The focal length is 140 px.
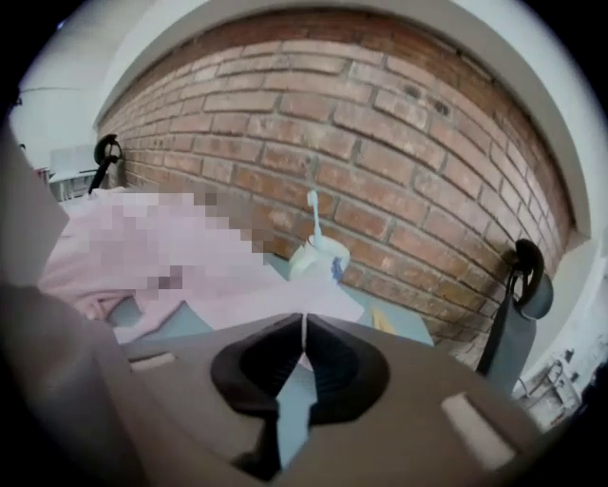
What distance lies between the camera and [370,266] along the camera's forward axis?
29.1cm

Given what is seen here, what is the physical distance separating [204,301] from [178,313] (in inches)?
1.53

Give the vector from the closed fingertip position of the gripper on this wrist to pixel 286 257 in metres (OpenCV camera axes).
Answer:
(-0.035, -0.017, 0.227)

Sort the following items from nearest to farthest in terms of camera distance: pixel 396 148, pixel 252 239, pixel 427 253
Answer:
pixel 396 148 < pixel 427 253 < pixel 252 239

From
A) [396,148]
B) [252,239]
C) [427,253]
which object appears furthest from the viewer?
[252,239]

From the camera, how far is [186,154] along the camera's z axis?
0.317m

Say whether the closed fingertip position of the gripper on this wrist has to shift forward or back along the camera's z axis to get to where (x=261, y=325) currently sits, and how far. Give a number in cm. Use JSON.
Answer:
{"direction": "back", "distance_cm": 2.3}

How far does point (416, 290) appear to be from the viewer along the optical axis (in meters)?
0.280

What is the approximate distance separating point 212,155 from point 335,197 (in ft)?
1.078

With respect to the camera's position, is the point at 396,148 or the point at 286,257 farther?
the point at 286,257

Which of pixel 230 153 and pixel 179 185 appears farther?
pixel 179 185

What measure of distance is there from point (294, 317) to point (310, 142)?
0.290 m

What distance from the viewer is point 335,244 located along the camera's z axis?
0.253 metres

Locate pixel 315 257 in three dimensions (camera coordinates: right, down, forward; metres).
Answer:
(0.017, 0.023, 0.212)

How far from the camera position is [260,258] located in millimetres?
306

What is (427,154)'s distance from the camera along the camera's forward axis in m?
0.199

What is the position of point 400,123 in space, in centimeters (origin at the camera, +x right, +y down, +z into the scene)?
(18.0, -22.3, 19.4)

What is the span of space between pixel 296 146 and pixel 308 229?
17.2cm

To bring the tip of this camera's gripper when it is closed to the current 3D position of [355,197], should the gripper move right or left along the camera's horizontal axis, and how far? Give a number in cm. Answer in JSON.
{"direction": "right", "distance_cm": 10.5}

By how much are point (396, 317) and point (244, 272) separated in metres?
0.324

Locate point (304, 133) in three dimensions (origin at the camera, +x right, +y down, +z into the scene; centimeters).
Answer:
(0.0, -21.2, 24.3)

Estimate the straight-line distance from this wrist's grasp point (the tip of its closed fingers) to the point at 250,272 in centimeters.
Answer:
17.5

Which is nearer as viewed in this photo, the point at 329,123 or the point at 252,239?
the point at 329,123

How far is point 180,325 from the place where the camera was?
0.125 metres

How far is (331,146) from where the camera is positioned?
0.788 feet

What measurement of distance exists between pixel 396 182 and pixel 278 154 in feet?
0.781

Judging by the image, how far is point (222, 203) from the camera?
333 mm
